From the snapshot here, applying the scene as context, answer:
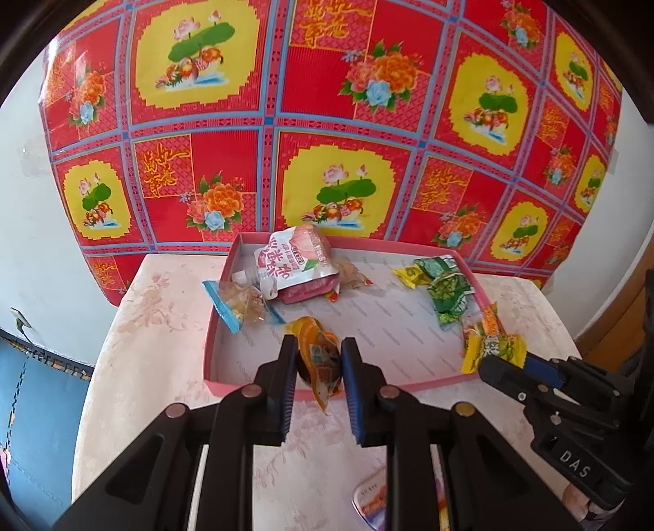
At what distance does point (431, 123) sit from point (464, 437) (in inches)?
9.74

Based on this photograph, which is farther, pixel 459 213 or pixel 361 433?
pixel 459 213

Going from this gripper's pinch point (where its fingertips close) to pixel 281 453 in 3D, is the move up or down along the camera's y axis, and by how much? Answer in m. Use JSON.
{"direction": "down", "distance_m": 0.086}

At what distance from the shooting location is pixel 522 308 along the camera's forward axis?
10.95 inches

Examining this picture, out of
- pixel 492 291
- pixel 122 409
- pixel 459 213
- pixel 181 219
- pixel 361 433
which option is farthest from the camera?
pixel 492 291

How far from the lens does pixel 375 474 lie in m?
0.13

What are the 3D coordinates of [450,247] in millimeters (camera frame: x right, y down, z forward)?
(181, -41, 301)

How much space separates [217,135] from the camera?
0.608ft

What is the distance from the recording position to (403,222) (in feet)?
0.89

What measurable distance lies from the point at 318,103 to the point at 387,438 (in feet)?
0.75

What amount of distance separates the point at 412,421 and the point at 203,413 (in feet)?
0.22

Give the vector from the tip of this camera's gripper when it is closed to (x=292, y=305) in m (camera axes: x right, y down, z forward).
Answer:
(-0.023, -0.009, 0.105)

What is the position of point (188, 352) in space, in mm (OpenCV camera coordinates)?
(-108, 63, 185)

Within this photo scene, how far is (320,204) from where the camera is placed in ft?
0.82

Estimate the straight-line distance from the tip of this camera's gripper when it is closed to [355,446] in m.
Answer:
0.09

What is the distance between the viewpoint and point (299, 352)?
10.8 cm

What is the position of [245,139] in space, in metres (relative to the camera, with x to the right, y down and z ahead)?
(-0.063, -0.125, 0.193)

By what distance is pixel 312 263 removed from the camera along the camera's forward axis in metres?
0.23

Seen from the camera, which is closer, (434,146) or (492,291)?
(434,146)

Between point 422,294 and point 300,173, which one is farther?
point 422,294

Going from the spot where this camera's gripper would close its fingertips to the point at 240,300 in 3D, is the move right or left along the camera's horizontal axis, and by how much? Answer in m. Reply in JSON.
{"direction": "left", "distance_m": 0.058}

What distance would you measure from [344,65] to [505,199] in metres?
0.25

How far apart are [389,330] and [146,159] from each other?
29.5 cm

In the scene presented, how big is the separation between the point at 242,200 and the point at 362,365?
0.20 m

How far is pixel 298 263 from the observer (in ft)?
0.76

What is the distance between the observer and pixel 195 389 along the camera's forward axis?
164 millimetres

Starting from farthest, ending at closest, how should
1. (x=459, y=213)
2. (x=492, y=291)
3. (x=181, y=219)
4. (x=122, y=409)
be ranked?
1. (x=492, y=291)
2. (x=459, y=213)
3. (x=181, y=219)
4. (x=122, y=409)
